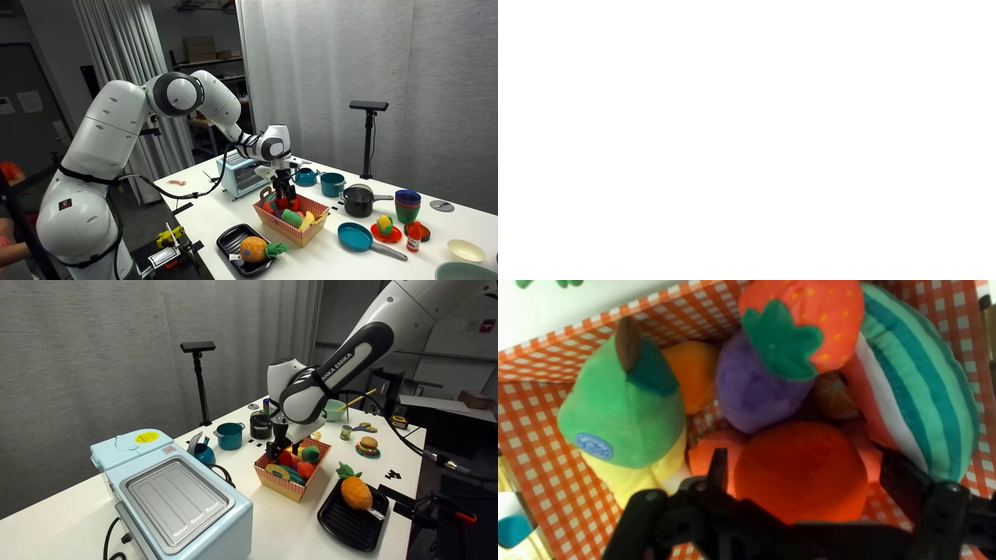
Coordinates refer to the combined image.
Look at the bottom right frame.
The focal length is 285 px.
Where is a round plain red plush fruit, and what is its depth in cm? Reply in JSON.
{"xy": [802, 476], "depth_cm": 14.2}
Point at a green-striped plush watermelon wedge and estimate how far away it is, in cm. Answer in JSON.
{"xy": [930, 385], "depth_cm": 12.0}
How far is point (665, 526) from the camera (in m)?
0.11
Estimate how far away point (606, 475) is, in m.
0.18
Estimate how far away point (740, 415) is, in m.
0.16
